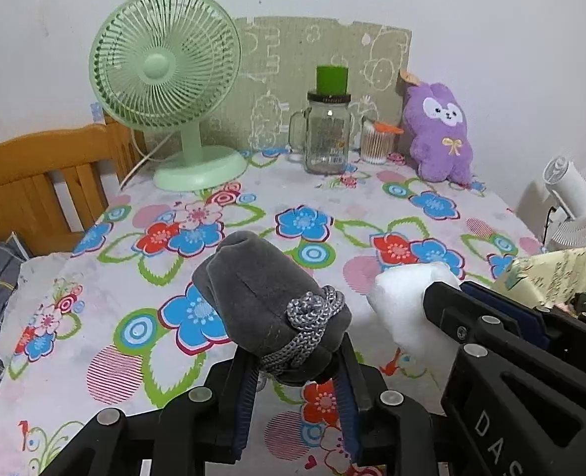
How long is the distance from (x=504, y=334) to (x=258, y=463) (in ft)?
0.58

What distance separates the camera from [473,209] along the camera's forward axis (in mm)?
450

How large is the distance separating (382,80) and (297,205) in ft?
1.16

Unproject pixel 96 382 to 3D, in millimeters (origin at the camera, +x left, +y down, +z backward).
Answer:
(171, 121, -203)

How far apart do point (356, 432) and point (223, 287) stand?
56 mm

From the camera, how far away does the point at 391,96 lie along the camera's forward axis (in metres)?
0.58

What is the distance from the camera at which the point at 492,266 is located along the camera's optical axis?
33.3 cm

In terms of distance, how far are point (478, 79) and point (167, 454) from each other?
0.79 m

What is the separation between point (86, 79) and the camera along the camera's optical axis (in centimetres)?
49.1

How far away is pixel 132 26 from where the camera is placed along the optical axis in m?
0.28

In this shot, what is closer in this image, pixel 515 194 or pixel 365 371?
pixel 365 371

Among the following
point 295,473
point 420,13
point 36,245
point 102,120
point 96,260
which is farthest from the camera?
point 36,245

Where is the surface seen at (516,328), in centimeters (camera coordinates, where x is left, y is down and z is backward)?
(-7.9, 3.0, -8.3)

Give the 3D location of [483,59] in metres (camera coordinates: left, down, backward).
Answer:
(-0.429, -0.417, -0.512)

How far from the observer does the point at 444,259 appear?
343mm

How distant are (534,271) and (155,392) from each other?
0.32 m

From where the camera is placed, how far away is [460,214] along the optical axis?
43.3 centimetres

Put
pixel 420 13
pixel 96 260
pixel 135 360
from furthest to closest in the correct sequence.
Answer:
pixel 420 13
pixel 96 260
pixel 135 360

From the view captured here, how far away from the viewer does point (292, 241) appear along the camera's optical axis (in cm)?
36.8

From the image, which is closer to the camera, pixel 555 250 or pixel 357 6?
pixel 357 6

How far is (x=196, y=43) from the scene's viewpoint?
0.32m

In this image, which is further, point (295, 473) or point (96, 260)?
point (96, 260)

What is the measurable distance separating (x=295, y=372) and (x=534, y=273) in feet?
0.71
